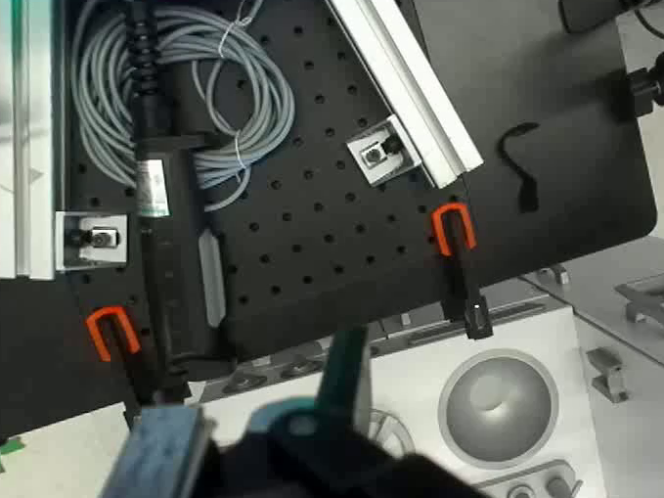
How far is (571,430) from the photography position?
92.1cm

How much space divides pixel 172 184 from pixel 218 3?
0.467 ft

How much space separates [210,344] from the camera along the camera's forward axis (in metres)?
0.546

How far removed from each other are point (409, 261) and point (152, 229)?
0.651 ft

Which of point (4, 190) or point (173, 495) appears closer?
point (173, 495)

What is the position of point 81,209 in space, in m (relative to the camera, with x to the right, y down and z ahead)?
(-0.190, -0.029, 0.592)

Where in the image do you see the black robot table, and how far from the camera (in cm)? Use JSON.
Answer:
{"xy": [538, 118], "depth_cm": 57.8}

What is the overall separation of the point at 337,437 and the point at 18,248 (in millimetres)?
512

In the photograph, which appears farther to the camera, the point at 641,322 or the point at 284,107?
the point at 641,322

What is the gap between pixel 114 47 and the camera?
569 millimetres

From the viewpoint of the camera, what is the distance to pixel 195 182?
55.8 centimetres

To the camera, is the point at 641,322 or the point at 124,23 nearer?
the point at 124,23

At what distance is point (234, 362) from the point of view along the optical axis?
1.890ft

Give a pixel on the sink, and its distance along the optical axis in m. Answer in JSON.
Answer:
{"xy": [498, 413], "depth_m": 0.917}

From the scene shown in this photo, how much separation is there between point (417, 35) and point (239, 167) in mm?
173

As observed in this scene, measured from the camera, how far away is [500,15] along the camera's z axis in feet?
1.867

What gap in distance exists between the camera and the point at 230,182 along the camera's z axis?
0.587m

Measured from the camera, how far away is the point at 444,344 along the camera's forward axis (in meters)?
0.906

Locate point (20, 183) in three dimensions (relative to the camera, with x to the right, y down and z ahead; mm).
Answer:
(-224, -47, 568)
